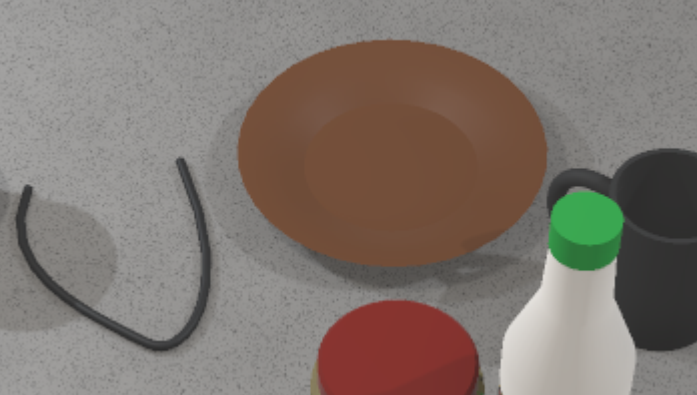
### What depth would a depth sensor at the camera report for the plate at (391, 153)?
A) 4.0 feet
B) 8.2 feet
A

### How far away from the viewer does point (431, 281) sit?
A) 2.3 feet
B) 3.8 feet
B

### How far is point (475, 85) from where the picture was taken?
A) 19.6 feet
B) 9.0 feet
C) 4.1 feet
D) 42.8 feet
C

